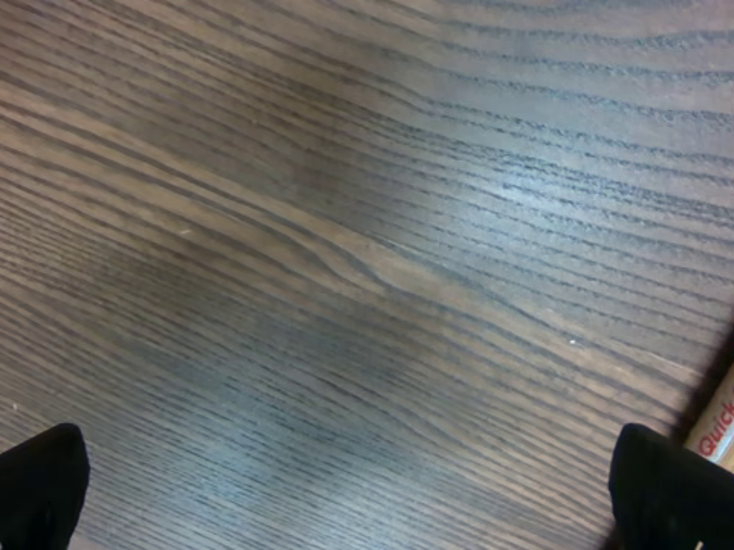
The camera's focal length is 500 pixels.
At which pixel can you see the table, and how far away, in cm?
Answer:
(311, 275), 18 cm
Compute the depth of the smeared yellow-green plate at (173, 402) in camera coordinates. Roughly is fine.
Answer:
I can't see the smeared yellow-green plate here.
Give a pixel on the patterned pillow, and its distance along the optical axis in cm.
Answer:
This image doesn't seem to have a patterned pillow in it.
distance from camera to the spot at (288, 193)? Roughly is fine.
Answer:
around 18 cm
